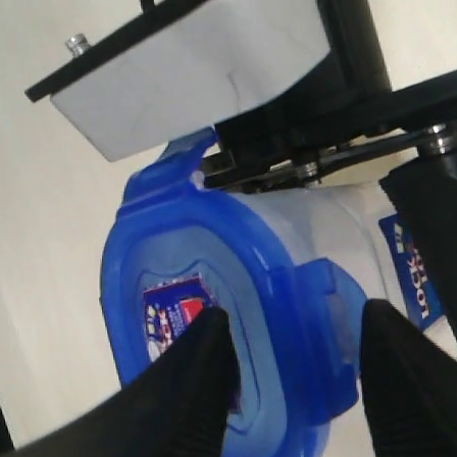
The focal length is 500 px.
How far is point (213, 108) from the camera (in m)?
0.109
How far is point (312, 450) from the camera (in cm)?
11.6
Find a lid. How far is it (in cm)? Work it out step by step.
Pixel: (187, 250)
Opposite edges: (119, 209), (327, 428)
Size in the image = sqrt((327 - 119)^2 + (428 - 209)^2) = 302 px
Real size: about 7.9 cm
Depth = focal length * real size / size in the image = 500 * 7.9 / 302 = 13.1 cm
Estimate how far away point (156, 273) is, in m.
0.139
